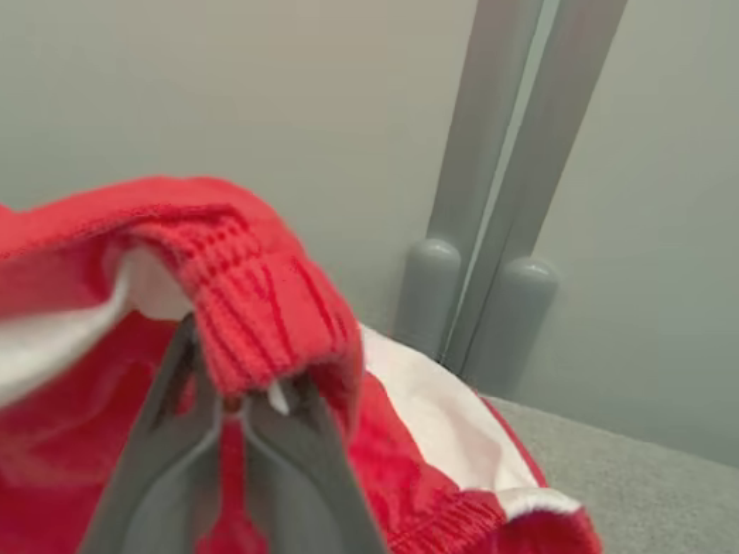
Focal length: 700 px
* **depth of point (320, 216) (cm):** 52.3
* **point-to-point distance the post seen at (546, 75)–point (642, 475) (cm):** 25.1
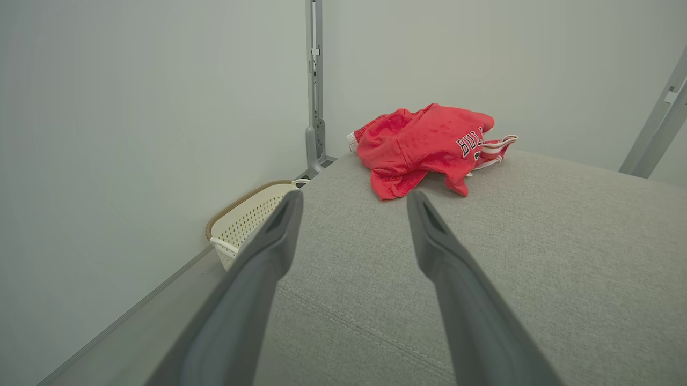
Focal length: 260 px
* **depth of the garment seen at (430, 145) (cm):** 36.2
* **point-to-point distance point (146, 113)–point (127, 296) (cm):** 36.3
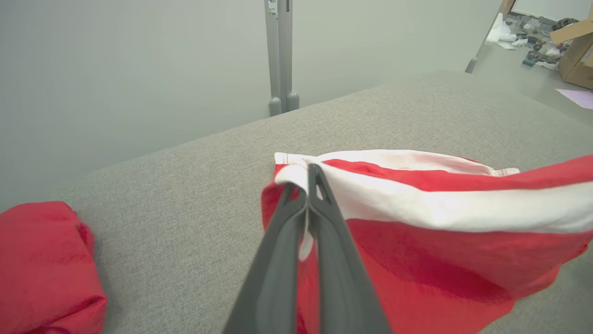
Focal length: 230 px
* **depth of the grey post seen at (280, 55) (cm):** 63.2
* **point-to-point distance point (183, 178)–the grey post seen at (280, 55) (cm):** 47.5
